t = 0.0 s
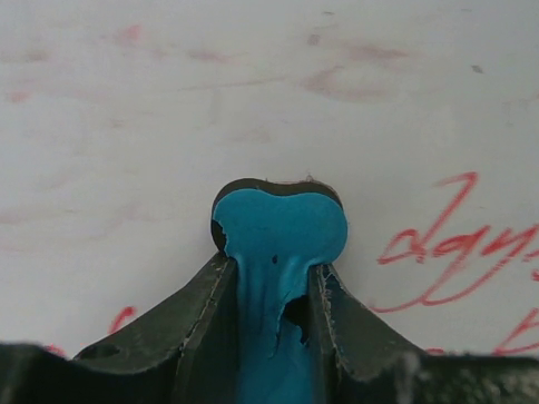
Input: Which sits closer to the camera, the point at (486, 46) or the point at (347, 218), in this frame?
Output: The point at (486, 46).
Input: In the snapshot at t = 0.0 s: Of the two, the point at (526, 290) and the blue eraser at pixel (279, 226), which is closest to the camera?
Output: The blue eraser at pixel (279, 226).
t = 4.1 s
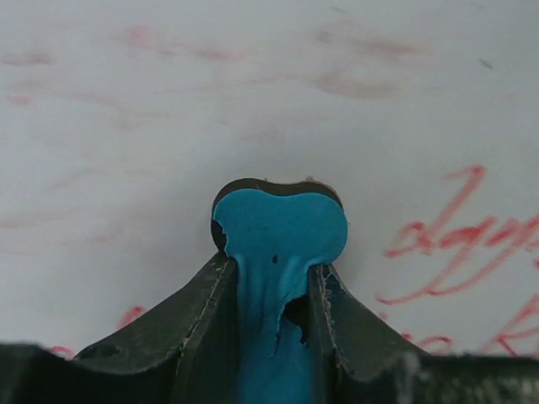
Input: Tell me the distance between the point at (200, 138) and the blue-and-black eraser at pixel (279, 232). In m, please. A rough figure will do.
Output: 0.03 m.
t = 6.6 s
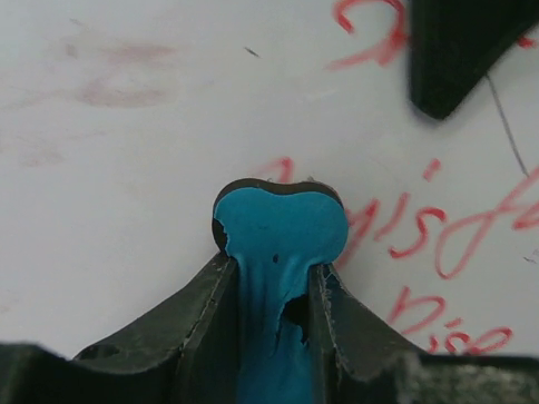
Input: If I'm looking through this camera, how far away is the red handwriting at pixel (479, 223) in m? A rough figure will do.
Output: 0.16 m.
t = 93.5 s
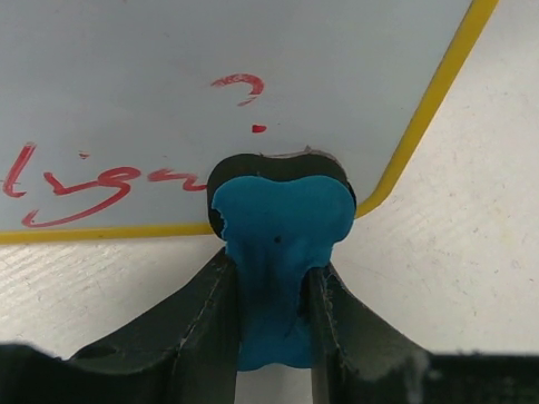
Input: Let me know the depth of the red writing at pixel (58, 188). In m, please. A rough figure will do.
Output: 0.13 m.
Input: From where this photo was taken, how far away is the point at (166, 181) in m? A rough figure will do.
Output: 0.13 m.
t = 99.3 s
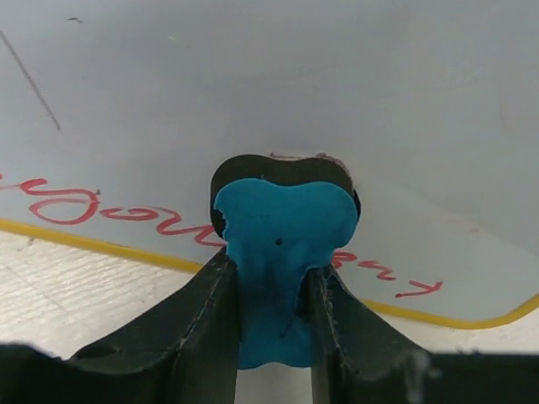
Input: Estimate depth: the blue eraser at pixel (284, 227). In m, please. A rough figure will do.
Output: 0.12 m.
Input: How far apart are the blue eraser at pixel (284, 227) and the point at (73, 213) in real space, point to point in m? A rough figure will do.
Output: 0.08 m.
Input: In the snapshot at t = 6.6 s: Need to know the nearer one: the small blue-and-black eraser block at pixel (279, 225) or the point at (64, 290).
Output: The small blue-and-black eraser block at pixel (279, 225).
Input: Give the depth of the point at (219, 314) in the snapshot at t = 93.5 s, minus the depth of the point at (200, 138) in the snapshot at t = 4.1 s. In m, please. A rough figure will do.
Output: -0.03 m.
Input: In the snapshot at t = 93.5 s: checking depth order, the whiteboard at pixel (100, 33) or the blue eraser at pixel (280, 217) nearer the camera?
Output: The whiteboard.
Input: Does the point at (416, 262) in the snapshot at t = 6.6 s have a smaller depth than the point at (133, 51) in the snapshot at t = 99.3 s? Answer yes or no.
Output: No.
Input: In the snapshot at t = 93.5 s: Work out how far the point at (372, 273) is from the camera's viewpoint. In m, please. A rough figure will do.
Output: 0.19 m.
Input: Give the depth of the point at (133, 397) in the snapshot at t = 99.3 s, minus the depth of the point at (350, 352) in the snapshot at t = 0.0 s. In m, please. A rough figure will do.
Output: -0.02 m.
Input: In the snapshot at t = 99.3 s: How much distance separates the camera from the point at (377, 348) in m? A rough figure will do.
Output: 0.08 m.
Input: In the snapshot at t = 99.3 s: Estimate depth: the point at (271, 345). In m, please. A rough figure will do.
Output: 0.14 m.
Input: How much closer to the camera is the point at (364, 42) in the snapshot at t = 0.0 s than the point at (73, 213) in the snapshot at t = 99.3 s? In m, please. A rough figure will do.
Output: 0.04 m.
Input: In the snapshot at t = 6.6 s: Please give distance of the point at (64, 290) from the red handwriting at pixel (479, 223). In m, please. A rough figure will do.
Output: 0.14 m.
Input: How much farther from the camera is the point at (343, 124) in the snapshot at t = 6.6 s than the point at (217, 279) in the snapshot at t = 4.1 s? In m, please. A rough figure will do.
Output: 0.03 m.
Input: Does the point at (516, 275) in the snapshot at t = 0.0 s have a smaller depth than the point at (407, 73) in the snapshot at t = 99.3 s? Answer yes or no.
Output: No.
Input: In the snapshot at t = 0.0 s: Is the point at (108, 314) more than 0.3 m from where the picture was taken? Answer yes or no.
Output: No.
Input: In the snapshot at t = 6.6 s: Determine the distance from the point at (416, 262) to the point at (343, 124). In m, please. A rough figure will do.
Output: 0.06 m.
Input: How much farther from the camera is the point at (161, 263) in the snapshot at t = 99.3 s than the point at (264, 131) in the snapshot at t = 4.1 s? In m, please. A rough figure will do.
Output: 0.05 m.
